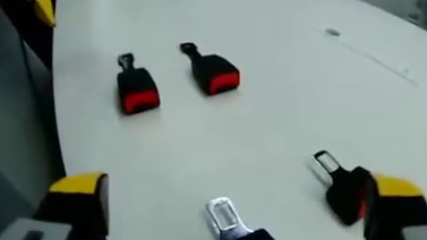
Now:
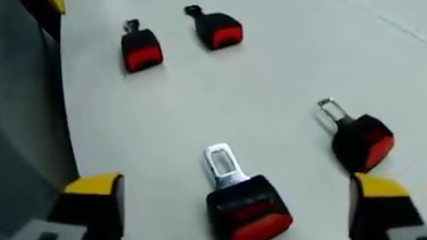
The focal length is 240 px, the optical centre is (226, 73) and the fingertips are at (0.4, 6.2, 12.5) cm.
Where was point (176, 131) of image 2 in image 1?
[176, 181]
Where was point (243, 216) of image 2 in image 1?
out of view
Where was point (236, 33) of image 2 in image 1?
[233, 79]
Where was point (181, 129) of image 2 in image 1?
[181, 179]
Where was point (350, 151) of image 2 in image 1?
[343, 202]
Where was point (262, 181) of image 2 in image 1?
[264, 234]
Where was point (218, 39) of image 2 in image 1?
[215, 84]
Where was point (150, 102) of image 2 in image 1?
[147, 148]
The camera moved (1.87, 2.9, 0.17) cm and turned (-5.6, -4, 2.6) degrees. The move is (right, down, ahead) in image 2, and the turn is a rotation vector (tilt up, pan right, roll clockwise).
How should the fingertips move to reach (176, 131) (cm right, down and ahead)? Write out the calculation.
Match in image 1: (176, 181)
Lens distortion: too large to triangulate
Depth ≈ 21.6 cm
Right of the camera ≈ -4.7 cm
Down from the camera ≈ 5.4 cm
From the fingertips = (right, down, depth) - fingertips = (-4.7, 5.4, 21.6) - (0.4, 6.2, 12.5) = (-5.1, -0.8, 9.1) cm
Between the fingers? no
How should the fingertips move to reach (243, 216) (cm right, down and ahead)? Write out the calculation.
Match in image 1: out of view, so can't triangulate
Depth ≈ 13.2 cm
Right of the camera ≈ 1.0 cm
Down from the camera ≈ 9.0 cm
From the fingertips = (right, down, depth) - fingertips = (1.0, 9.0, 13.2) - (0.4, 6.2, 12.5) = (0.6, 2.8, 0.7) cm
Between the fingers? no
